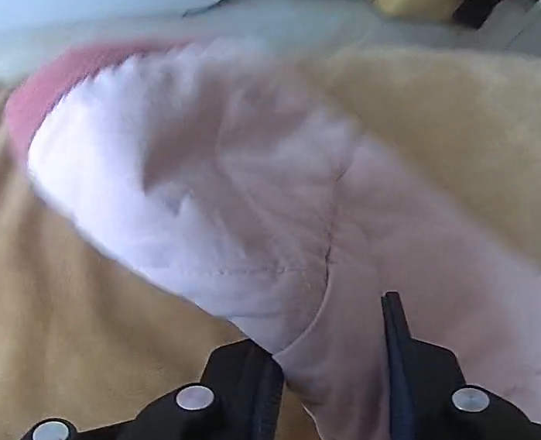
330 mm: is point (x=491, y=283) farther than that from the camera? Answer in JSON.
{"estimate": false}
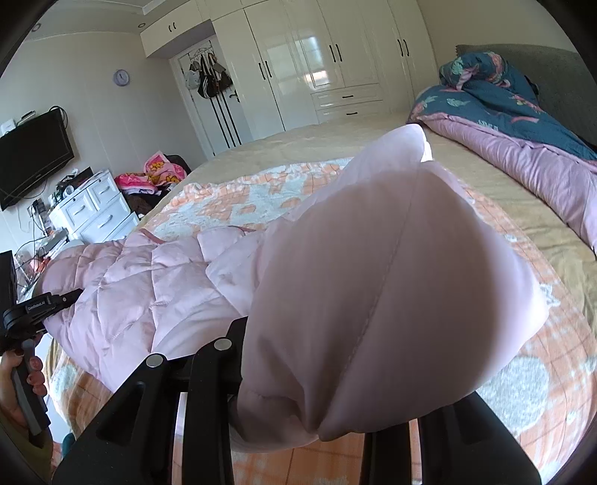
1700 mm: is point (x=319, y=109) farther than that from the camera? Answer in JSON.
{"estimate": true}
